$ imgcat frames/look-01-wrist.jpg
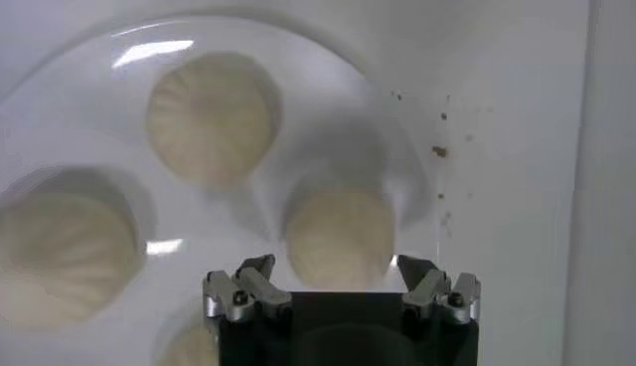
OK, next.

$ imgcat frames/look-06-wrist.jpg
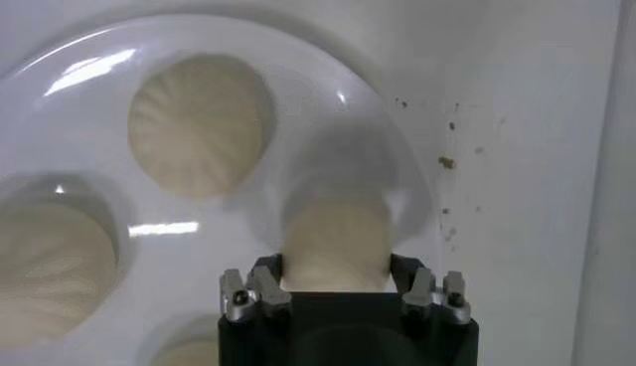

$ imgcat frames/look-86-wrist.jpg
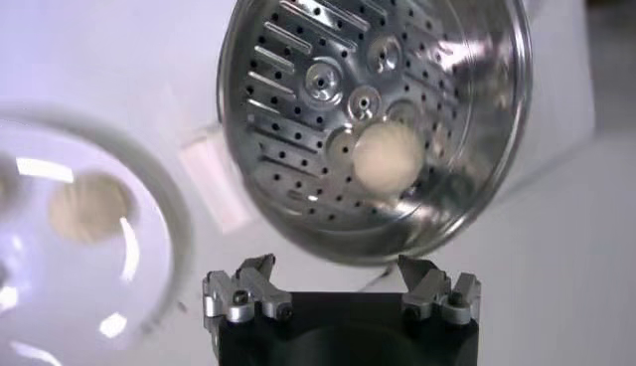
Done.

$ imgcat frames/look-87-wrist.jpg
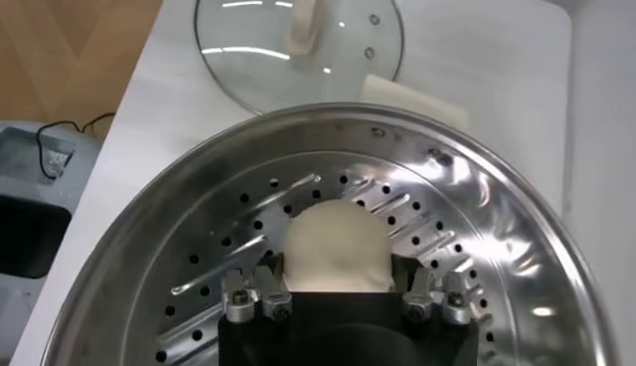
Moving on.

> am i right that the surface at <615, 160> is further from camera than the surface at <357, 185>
yes
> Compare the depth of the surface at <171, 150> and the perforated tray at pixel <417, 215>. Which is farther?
surface at <171, 150>
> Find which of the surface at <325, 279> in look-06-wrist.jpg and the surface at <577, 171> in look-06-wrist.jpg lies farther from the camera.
surface at <577, 171> in look-06-wrist.jpg
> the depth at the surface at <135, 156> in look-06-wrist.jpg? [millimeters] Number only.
215
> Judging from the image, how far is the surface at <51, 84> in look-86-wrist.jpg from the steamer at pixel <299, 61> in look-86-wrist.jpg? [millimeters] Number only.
289
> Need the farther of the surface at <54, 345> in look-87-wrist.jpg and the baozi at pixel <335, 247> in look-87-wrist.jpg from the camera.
baozi at pixel <335, 247> in look-87-wrist.jpg
